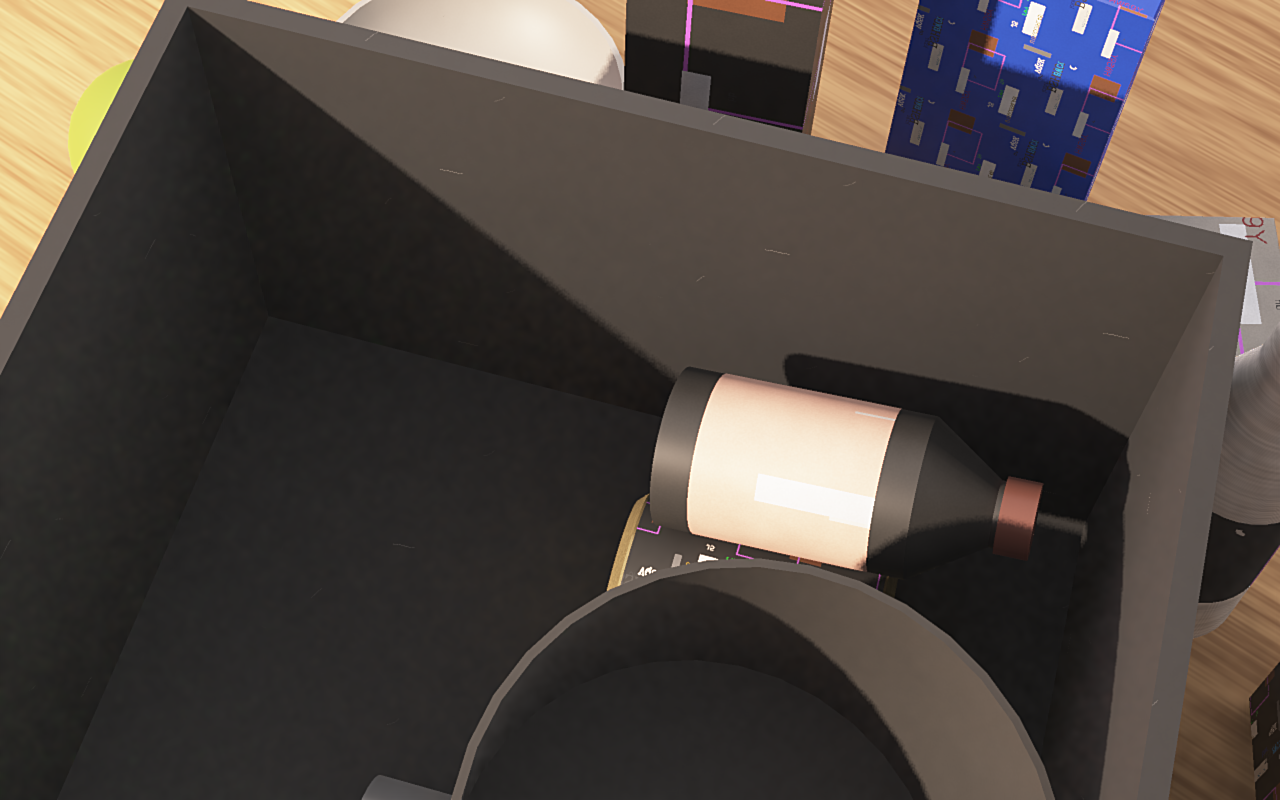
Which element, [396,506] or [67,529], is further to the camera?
[396,506]

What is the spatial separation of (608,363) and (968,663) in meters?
0.27

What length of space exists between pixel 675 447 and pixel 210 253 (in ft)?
0.71

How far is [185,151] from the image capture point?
2.490ft

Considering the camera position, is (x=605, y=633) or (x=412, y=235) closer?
(x=605, y=633)

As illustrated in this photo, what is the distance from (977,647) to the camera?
0.84 m

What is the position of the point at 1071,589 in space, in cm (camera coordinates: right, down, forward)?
(18.7, 8.2, 85.7)

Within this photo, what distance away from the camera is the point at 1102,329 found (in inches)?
29.15

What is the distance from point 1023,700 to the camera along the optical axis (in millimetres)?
832

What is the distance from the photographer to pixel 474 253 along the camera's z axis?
0.82m

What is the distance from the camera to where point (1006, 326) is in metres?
0.76

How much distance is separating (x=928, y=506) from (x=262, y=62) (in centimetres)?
29.8

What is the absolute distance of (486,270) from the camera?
826 mm

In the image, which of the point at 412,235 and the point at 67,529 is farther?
the point at 412,235

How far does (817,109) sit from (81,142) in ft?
1.16

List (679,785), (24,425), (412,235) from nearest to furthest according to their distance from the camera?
(24,425) < (679,785) < (412,235)

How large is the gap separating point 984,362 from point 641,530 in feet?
0.50

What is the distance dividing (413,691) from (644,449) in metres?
0.15

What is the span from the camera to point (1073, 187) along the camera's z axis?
2.930 feet

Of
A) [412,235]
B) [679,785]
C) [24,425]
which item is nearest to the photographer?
[24,425]

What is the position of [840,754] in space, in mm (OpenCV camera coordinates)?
(76, 135, 750)

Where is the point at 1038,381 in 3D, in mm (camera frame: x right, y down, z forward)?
(158, -7, 783)

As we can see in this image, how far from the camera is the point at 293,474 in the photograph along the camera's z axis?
2.868 feet
